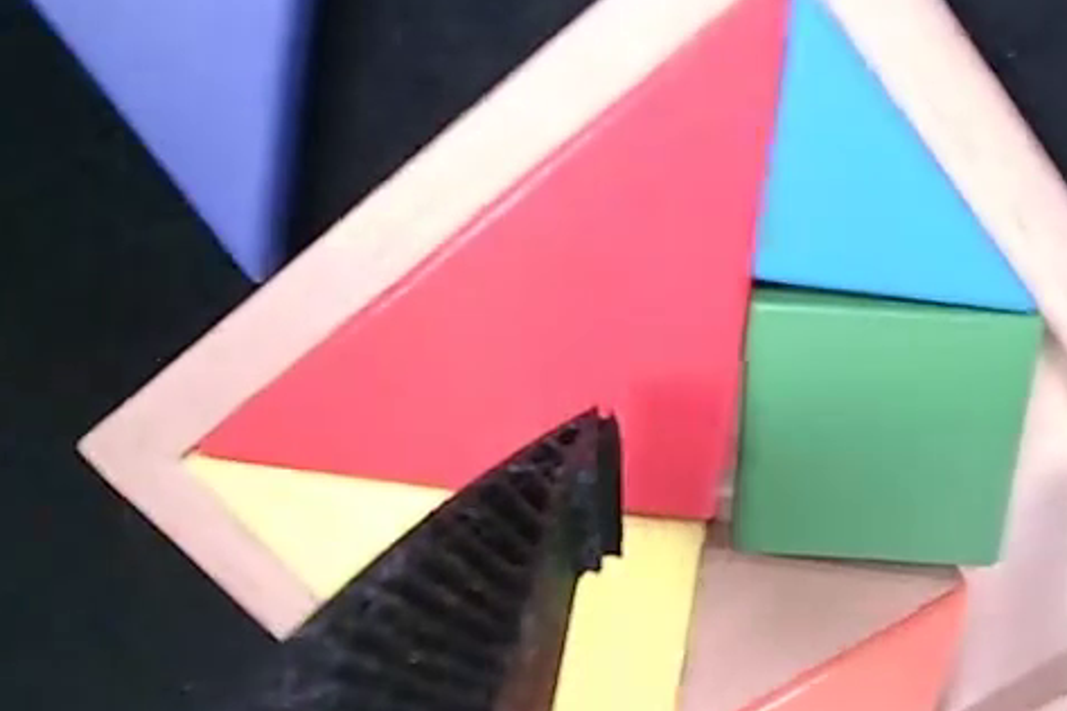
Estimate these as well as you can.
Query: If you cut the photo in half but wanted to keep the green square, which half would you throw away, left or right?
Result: left
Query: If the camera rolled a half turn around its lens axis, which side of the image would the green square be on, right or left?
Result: left
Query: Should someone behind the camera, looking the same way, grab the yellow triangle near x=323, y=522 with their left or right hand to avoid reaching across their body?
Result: left
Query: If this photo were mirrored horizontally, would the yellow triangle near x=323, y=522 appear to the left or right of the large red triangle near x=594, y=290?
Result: right
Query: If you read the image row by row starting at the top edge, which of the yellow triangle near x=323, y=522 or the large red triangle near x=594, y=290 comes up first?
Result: the large red triangle
